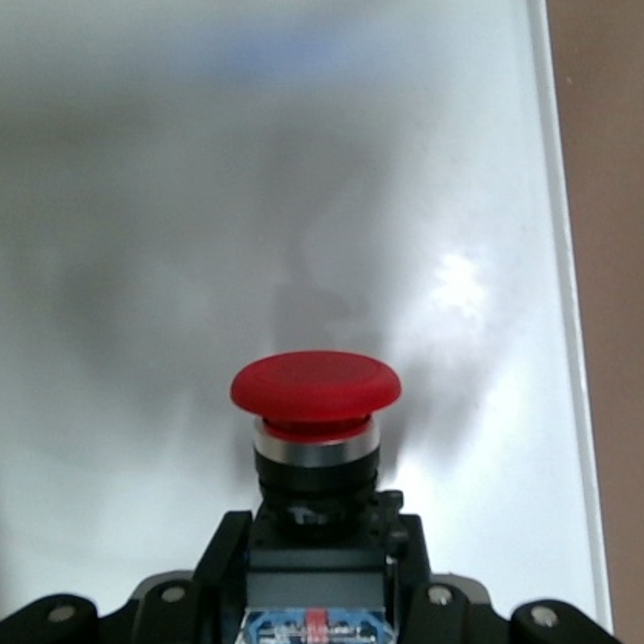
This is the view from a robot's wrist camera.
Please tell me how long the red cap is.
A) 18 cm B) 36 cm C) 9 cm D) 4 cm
D)
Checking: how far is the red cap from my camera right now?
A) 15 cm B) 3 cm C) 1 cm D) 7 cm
A)
